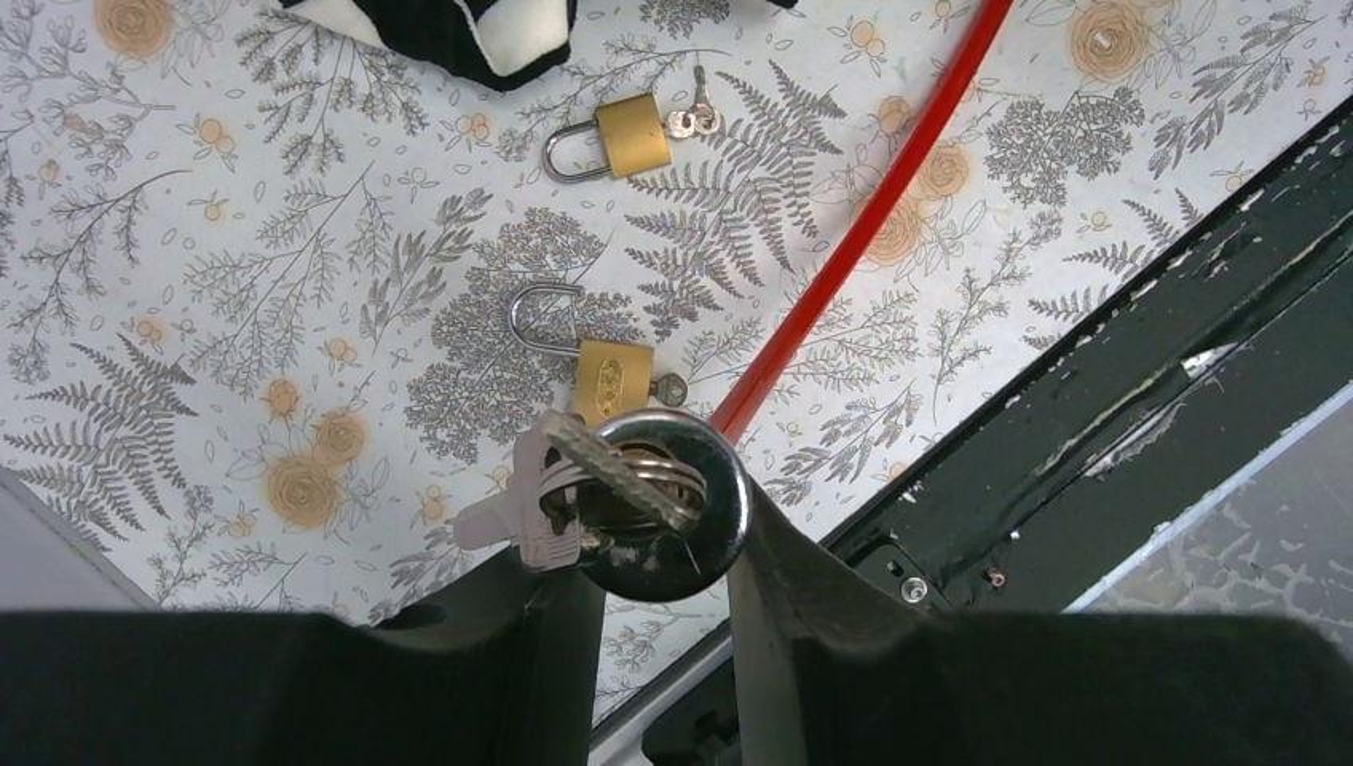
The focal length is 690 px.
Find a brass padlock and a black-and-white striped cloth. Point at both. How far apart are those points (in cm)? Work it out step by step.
Brass padlock: pixel (627, 120), depth ≈ 35.1 cm
Black-and-white striped cloth: pixel (495, 40), depth ≈ 32.6 cm
Difference in the image plane ≈ 6.8 cm
Depth difference = 35.1 - 32.6 = 2.5 cm
Total distance = √(difference in the image plane² + depth difference²) = √(6.8² + 2.5²) = 7.2 cm
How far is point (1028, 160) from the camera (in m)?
0.364
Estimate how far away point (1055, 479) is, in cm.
39.2
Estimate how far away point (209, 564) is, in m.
0.407
